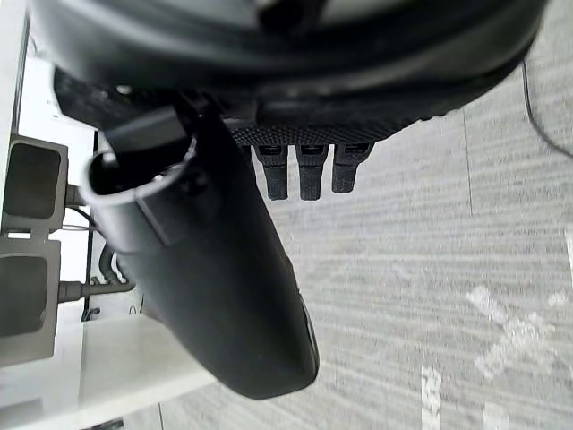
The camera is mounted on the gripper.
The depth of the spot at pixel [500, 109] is 50 centimetres.
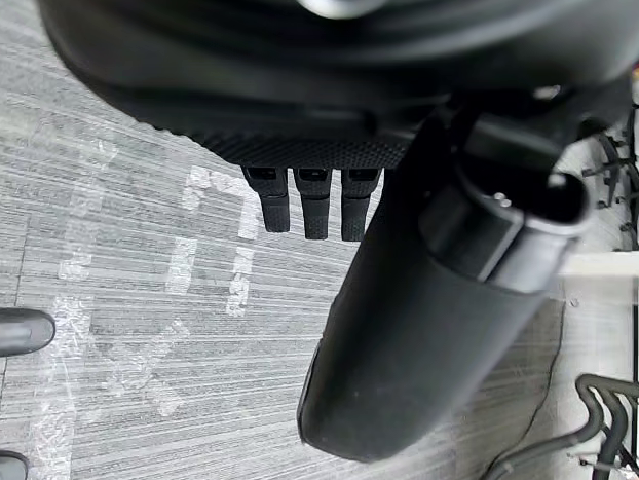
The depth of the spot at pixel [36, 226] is 47 centimetres.
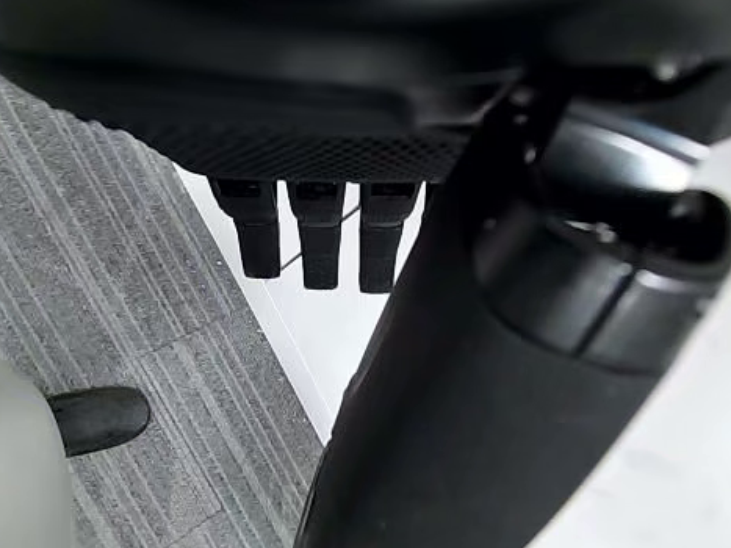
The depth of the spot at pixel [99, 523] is 47 centimetres.
